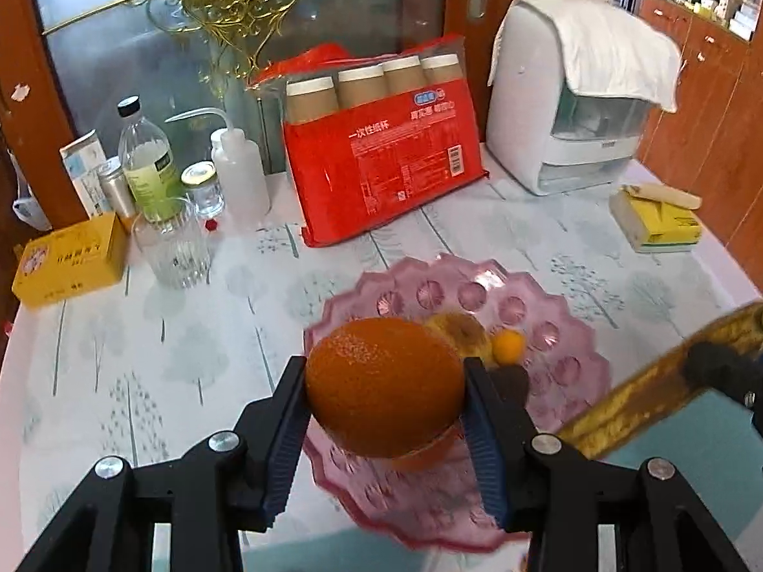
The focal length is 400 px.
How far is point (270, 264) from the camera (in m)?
0.48
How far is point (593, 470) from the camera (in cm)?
6.9
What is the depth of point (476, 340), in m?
0.34
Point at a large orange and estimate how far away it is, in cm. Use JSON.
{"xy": [383, 379], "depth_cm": 9.5}
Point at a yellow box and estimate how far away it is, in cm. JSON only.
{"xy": [77, 259], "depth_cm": 41.8}
